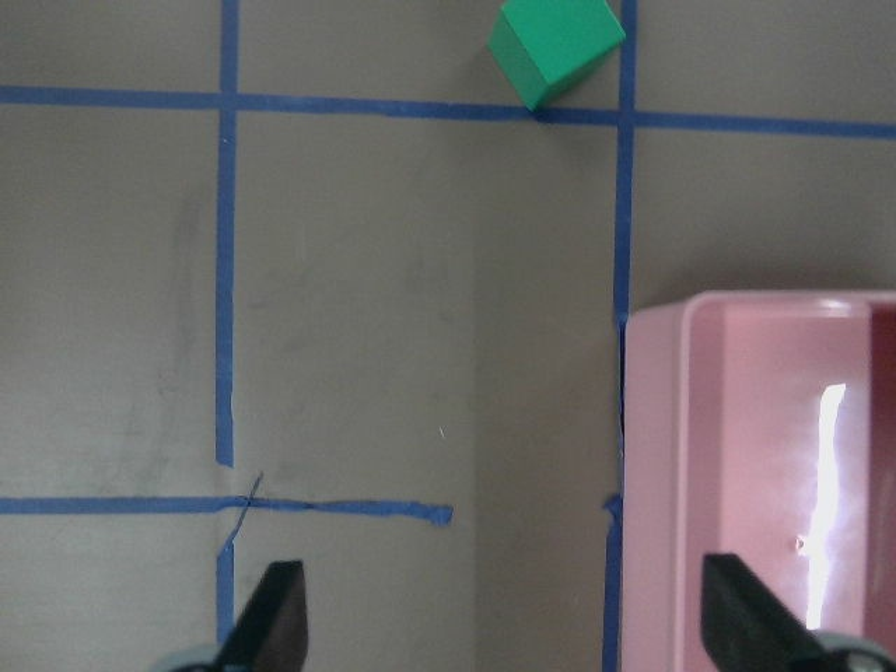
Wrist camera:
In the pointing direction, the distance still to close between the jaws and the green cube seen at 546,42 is 203 mm.
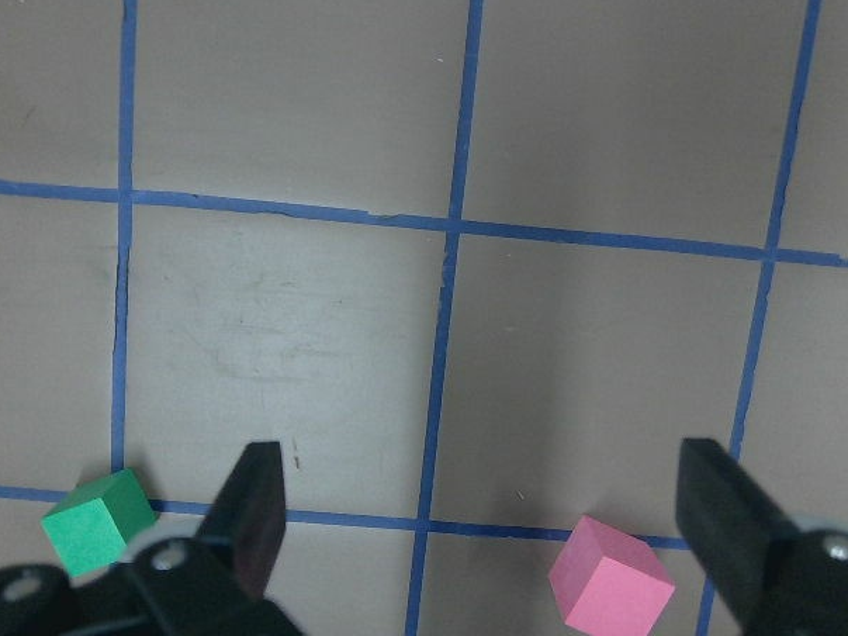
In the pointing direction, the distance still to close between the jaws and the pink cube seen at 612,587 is 272 mm.
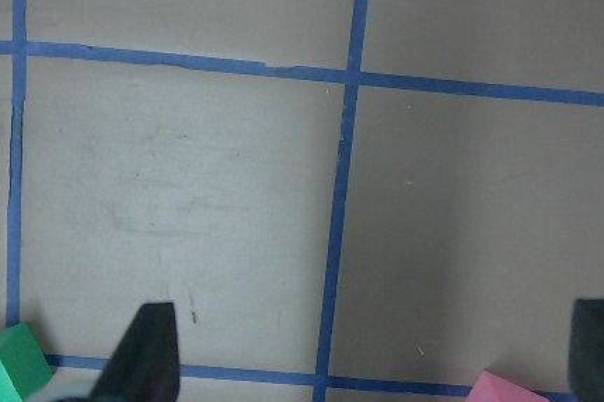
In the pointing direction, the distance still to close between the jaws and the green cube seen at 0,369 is 256 mm.
